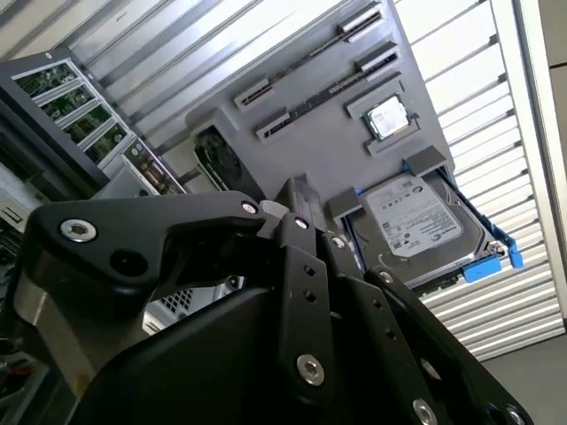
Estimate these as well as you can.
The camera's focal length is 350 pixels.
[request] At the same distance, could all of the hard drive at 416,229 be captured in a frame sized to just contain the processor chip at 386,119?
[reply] No.
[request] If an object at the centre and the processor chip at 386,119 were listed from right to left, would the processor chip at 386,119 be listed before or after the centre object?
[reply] Before.
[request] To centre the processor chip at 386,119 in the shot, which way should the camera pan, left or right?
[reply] Right.
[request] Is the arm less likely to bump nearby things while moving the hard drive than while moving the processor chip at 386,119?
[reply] No.
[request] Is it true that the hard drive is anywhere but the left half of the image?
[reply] Yes.
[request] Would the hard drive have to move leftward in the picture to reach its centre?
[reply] Yes.
